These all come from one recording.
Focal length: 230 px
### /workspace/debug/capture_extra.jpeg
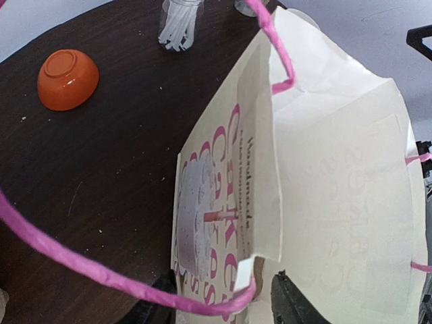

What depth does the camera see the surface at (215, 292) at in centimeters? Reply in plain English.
The distance between the lens and the surface at (215, 292) is 13.8 cm.
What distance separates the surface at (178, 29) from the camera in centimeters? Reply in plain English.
Measured from the camera, the surface at (178, 29) is 35.1 cm away.
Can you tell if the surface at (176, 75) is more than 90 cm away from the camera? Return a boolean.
False
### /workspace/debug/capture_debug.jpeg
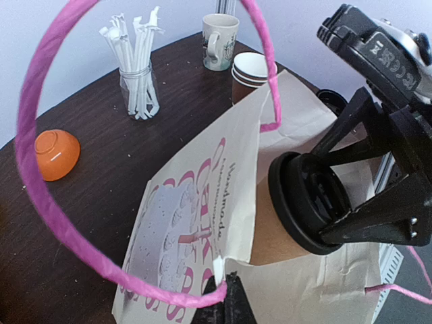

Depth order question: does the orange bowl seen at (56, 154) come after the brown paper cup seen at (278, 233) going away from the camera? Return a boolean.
True
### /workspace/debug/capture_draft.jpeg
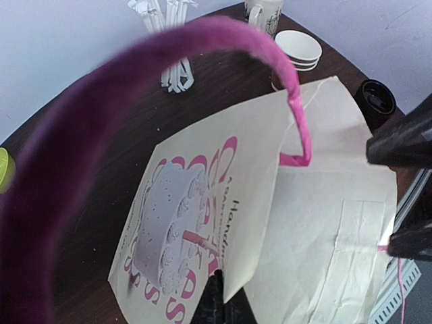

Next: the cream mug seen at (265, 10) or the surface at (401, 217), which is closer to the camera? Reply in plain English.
When the cream mug seen at (265, 10) and the surface at (401, 217) are compared by distance to the camera, the closer is the surface at (401, 217).
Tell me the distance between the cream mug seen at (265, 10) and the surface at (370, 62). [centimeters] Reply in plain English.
The surface at (370, 62) lies at a distance from the cream mug seen at (265, 10) of about 34.1 cm.
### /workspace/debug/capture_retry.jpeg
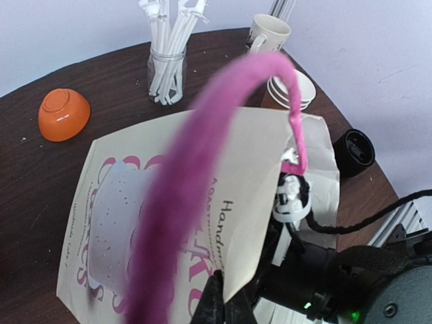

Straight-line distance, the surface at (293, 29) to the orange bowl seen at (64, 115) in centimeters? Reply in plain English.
The straight-line distance between the surface at (293, 29) and the orange bowl seen at (64, 115) is 71.0 cm.
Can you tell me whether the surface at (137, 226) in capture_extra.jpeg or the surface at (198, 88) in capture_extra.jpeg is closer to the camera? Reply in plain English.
Checking the surface at (137, 226) in capture_extra.jpeg against the surface at (198, 88) in capture_extra.jpeg, the one with less depth is the surface at (137, 226) in capture_extra.jpeg.
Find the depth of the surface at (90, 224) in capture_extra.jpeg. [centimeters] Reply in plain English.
The surface at (90, 224) in capture_extra.jpeg is at a depth of 28.0 cm.
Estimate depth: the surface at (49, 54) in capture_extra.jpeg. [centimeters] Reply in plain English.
The surface at (49, 54) in capture_extra.jpeg has a depth from the camera of 31.3 cm.
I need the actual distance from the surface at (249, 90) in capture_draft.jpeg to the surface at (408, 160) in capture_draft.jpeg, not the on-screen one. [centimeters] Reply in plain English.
The surface at (249, 90) in capture_draft.jpeg and the surface at (408, 160) in capture_draft.jpeg are 39.5 cm apart.
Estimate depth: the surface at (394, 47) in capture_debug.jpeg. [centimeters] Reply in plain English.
From the look of it, the surface at (394, 47) in capture_debug.jpeg is 6.6 cm from the camera.
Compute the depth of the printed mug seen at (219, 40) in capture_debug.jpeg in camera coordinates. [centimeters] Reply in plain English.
The range from the camera to the printed mug seen at (219, 40) in capture_debug.jpeg is 48.4 cm.
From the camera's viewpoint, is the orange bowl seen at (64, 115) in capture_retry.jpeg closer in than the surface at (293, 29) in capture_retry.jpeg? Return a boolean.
True
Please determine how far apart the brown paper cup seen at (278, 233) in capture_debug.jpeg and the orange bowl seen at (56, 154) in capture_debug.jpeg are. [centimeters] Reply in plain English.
The vector from the brown paper cup seen at (278, 233) in capture_debug.jpeg to the orange bowl seen at (56, 154) in capture_debug.jpeg has a length of 41.6 cm.
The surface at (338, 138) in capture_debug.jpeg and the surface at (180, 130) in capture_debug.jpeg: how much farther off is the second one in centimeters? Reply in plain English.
The extra depth of the surface at (180, 130) in capture_debug.jpeg over the surface at (338, 138) in capture_debug.jpeg is 29.5 cm.
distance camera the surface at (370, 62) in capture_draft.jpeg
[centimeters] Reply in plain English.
Relative to the camera, the surface at (370, 62) in capture_draft.jpeg sits at a depth of 49.9 cm.
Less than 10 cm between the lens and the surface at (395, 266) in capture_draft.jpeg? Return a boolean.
False
